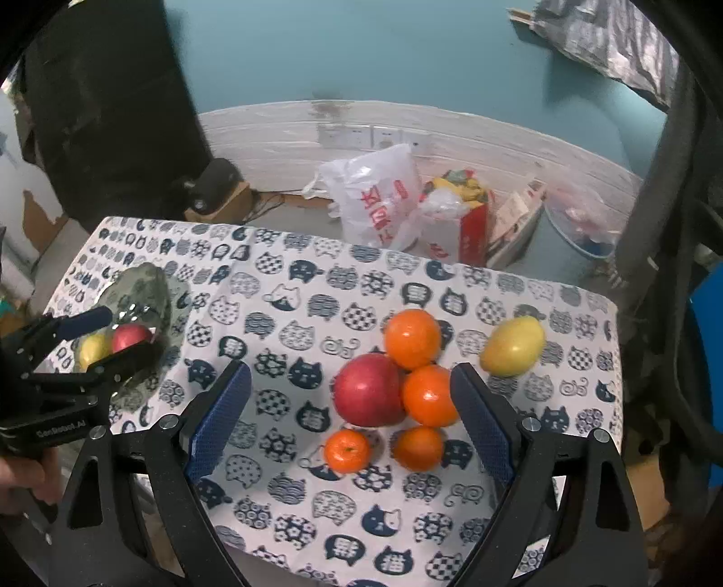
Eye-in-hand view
The point at (372, 126) is more remote from the camera than the point at (257, 246) by 30.4 cm.
Checking the point at (361, 191) against the point at (196, 226), the farther from the camera turns out to be the point at (361, 191).
Of the point at (359, 419) and the point at (336, 54), the one in front from the camera's view is the point at (359, 419).
